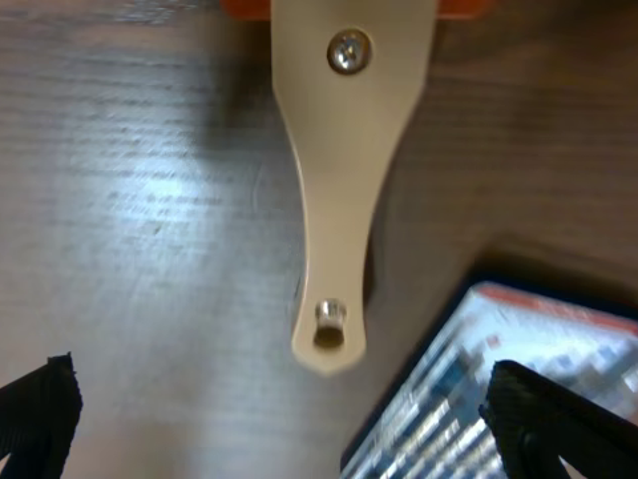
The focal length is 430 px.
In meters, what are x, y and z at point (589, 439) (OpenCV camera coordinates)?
(0.041, 0.031, 0.070)

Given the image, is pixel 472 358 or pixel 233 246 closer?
pixel 233 246

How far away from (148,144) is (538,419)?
11.4cm

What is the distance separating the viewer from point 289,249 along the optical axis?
14.1cm

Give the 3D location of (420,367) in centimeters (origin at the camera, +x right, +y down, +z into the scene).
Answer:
(3.8, 4.8, 16.6)

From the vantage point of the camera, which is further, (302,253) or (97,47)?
(302,253)

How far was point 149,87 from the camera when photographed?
11.1 cm

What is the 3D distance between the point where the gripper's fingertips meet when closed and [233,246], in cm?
5.9

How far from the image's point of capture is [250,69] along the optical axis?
11.0cm

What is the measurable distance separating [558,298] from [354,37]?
0.367 ft

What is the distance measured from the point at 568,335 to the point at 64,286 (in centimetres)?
17.9

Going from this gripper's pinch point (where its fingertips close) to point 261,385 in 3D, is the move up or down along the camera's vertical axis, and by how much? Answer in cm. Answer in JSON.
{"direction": "down", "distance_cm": 2.7}

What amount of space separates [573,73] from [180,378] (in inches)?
6.73

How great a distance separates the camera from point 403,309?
0.156 meters

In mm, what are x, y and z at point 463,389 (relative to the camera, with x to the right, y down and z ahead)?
(54, 57, 169)

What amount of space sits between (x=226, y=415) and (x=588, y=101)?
0.177m

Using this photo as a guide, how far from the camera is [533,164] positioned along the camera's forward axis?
125 millimetres

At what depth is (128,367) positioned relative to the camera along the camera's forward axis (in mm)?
175

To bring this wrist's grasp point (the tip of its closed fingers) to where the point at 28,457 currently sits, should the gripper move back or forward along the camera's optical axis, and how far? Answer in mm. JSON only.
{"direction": "back", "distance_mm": 17}

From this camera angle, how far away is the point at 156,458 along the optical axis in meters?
0.214

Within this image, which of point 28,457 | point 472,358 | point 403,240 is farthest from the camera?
point 472,358

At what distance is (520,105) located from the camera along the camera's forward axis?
11.6 centimetres

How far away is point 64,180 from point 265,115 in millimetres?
66

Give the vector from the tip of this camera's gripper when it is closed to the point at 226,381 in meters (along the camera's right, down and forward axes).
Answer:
(-0.030, 0.025, 0.085)

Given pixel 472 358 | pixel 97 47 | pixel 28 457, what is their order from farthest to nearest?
pixel 472 358 → pixel 97 47 → pixel 28 457

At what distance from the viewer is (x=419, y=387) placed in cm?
17.0

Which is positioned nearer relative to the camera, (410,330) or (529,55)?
(529,55)
